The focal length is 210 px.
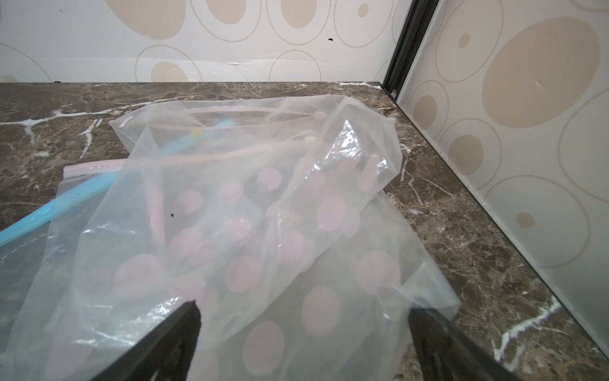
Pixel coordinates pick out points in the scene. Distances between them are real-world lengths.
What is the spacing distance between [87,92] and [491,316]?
523mm

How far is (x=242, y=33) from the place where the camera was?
352mm

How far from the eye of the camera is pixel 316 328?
154 mm

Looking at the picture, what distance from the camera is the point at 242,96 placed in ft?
1.095

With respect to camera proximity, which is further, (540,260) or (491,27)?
(491,27)

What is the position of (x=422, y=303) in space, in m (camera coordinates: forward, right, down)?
(0.170, 0.093, 0.083)

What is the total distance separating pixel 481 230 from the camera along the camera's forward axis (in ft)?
0.726

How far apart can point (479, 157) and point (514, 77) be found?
0.097 metres

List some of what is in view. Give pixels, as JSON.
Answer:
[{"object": "crumpled clear pink-dotted zipper bag", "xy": [263, 214]}]

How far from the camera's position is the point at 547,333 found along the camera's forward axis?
16.6 cm

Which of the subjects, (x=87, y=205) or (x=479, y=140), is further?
(x=479, y=140)

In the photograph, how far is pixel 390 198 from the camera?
0.770ft

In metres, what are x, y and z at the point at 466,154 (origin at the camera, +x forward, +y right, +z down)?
(0.328, 0.248, -0.051)

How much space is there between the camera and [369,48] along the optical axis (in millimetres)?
407

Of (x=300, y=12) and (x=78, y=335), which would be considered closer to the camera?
(x=78, y=335)

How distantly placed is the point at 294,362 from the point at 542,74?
0.365m

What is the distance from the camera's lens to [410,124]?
331 millimetres

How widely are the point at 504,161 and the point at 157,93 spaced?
49.1 centimetres
